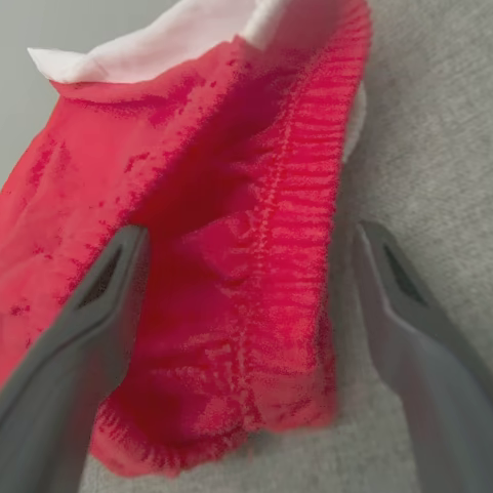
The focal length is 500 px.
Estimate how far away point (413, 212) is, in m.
0.097
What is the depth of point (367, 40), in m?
0.107
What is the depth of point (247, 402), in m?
0.101
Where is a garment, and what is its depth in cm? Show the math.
Position in the image: (185, 147)
Opposite edges: (134, 474), (177, 5)
Size in the image = √((177 − 134)² + (474 − 5)²) = 471 px
Physical size ≈ 11.4 cm
Depth = focal length × physical size / size in the image = 500 × 11.4 / 471 = 12.1 cm
